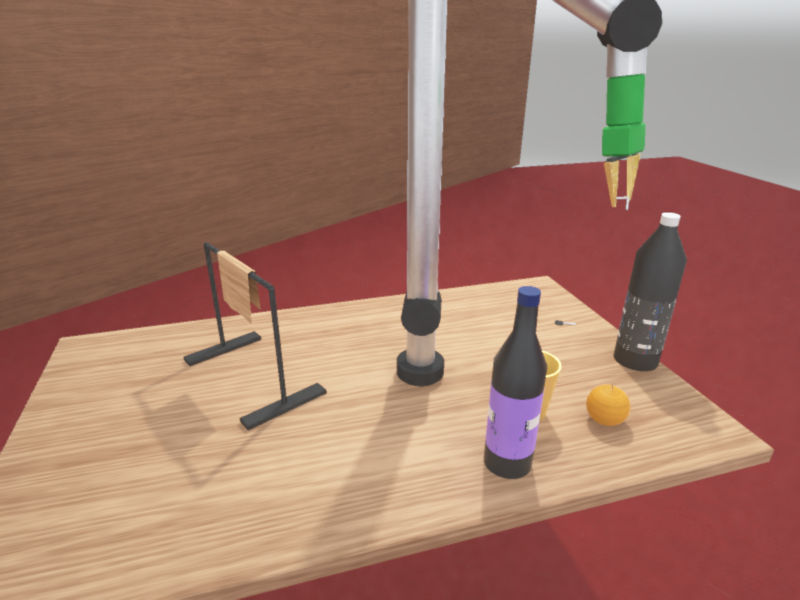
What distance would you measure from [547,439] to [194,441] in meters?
0.586

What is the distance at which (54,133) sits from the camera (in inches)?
99.69

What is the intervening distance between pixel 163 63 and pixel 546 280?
243.4 cm

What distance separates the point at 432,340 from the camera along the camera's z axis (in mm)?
1004

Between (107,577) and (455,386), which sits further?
(455,386)

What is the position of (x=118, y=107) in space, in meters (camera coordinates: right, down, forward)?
(-1.428, -0.977, 2.704)

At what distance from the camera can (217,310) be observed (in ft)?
3.546

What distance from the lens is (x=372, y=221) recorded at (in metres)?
4.129

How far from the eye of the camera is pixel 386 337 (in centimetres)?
118.0

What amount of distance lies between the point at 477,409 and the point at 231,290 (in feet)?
1.617

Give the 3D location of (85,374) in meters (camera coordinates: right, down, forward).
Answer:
(-0.619, 0.147, 1.048)

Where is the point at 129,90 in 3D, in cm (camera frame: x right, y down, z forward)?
(-137.9, -106.8, 271.7)

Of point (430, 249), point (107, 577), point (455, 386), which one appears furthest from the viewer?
point (455, 386)

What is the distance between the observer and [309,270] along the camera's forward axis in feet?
10.797

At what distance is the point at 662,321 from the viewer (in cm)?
101.8

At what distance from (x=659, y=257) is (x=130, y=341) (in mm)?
1088

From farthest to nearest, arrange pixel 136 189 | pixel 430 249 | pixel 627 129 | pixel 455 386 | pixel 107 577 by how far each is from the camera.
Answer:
pixel 136 189 → pixel 455 386 → pixel 430 249 → pixel 627 129 → pixel 107 577

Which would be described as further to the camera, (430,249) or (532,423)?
(430,249)

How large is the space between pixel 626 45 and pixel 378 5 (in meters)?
3.463

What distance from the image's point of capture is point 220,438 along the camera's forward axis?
0.888 metres

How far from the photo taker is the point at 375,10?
3.734 m

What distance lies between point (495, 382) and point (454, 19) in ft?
14.291

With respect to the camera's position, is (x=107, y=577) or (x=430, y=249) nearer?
(x=107, y=577)
